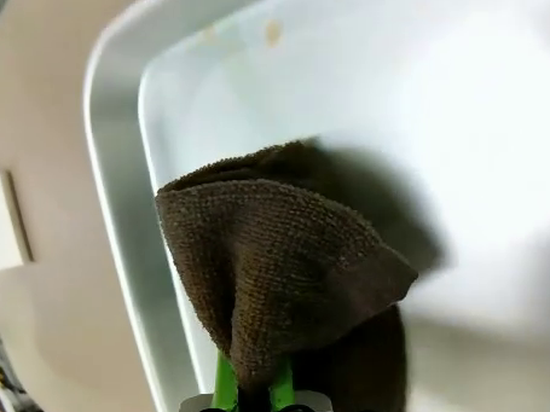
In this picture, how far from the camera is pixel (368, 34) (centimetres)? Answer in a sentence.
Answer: I'd say 13.3 centimeters.
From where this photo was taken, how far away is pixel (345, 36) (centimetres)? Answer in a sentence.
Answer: I'd say 13.9 centimeters.
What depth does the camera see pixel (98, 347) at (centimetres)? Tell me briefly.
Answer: Looks like 36.5 centimeters.
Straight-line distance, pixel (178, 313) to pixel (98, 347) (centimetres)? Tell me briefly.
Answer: ~17.5 centimeters
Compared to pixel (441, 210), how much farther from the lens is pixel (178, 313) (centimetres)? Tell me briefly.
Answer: About 10.9 centimeters further away.
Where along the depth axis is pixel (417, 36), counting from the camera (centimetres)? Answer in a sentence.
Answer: It's roughly 12.3 centimeters from the lens.
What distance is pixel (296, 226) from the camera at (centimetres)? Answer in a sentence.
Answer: It's roughly 11.4 centimeters from the lens.
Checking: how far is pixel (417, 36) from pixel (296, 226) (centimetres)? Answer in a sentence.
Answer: It's about 6.9 centimeters.
